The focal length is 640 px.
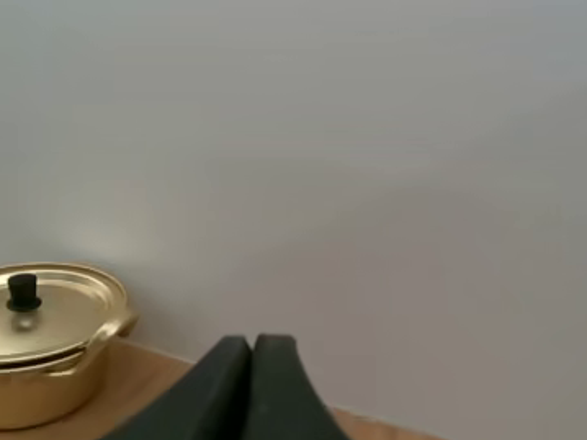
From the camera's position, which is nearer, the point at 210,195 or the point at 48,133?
the point at 210,195

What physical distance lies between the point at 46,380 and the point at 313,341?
21.4 cm

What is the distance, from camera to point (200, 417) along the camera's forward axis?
0.270 ft

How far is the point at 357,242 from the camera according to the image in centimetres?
51.1

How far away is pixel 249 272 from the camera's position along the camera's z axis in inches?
22.04

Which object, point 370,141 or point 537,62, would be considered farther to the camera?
point 370,141

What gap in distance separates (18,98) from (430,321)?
1.390 ft

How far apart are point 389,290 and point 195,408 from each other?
438mm

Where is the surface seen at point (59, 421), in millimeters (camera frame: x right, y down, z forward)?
(-188, 162, 527)

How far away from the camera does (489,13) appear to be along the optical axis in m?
0.418

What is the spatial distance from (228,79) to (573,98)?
0.260m

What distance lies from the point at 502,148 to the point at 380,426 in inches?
10.30

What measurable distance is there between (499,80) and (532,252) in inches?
5.06

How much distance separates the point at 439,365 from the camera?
1.696ft

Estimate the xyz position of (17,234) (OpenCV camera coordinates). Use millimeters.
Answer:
(-279, 14, 655)

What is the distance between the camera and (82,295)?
0.576m

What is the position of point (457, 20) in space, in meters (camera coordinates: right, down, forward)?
(0.113, -0.138, 0.428)

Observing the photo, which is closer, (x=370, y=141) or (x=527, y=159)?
(x=527, y=159)

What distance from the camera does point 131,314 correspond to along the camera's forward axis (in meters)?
0.512

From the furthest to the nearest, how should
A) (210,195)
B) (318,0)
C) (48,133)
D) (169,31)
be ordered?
1. (48,133)
2. (210,195)
3. (169,31)
4. (318,0)

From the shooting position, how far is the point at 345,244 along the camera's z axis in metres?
0.515

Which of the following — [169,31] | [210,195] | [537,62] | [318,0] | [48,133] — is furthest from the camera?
[48,133]

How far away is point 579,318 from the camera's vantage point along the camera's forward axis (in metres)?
0.460
